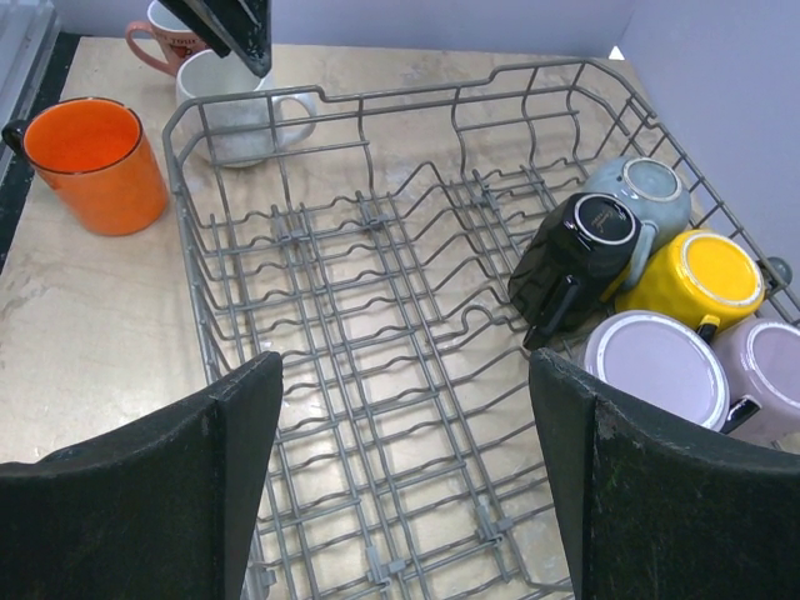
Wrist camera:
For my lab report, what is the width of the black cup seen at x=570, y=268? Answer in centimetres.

I'd estimate 7.6 centimetres.

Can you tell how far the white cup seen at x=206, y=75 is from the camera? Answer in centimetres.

Somewhere near 46.3 centimetres.

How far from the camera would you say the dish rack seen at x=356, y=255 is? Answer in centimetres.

Depth: 46.2 centimetres.

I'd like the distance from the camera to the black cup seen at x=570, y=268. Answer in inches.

Estimated at 14.5 inches.

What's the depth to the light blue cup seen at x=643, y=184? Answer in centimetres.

About 42.2 centimetres from the camera.

